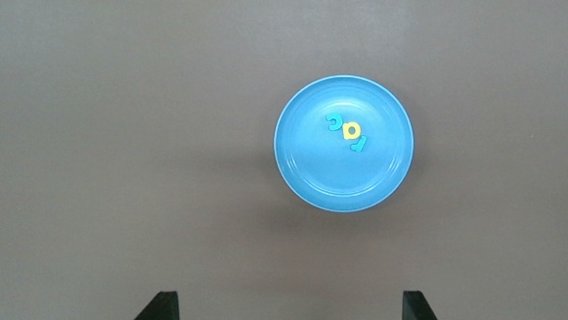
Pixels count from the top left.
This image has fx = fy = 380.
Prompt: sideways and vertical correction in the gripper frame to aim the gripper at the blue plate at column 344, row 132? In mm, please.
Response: Right: 51 mm, then up: 62 mm.

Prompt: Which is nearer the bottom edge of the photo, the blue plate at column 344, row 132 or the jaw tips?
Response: The jaw tips.

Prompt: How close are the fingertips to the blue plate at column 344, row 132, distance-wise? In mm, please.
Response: Approximately 400 mm.

